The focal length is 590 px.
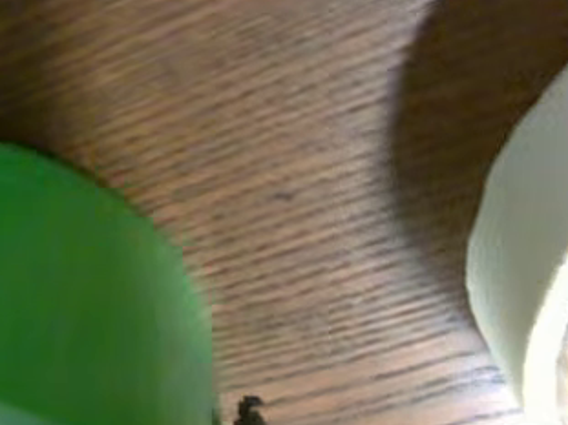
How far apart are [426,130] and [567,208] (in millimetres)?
23

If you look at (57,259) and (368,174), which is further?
(368,174)

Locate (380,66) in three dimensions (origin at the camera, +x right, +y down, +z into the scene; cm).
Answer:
(1.3, -2.1, 8.7)

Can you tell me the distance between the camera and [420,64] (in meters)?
0.087

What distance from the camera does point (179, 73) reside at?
85 millimetres

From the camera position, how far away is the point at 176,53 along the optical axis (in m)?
0.083

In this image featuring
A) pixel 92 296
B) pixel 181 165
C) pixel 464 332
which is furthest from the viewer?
pixel 464 332

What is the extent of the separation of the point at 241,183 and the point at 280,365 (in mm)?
39

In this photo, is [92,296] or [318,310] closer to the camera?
[92,296]

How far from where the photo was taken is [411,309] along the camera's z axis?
0.356ft

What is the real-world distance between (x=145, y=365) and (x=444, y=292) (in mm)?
58

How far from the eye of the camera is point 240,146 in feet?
0.298

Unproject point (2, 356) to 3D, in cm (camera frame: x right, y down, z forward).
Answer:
(-2.8, 1.5, 5.7)

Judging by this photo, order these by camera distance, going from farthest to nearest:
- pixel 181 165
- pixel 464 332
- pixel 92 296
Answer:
pixel 464 332 > pixel 181 165 > pixel 92 296

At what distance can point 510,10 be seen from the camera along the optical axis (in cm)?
8.4

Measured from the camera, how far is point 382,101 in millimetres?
89

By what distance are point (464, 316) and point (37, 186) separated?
0.076 meters

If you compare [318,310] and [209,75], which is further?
[318,310]

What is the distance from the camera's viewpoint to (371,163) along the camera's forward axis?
9.4 centimetres

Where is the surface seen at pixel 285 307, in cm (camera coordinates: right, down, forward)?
(0.0, 1.7, 10.6)

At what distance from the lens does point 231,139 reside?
90mm

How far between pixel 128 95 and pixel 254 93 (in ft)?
0.061

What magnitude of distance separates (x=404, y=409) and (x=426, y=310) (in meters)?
0.025
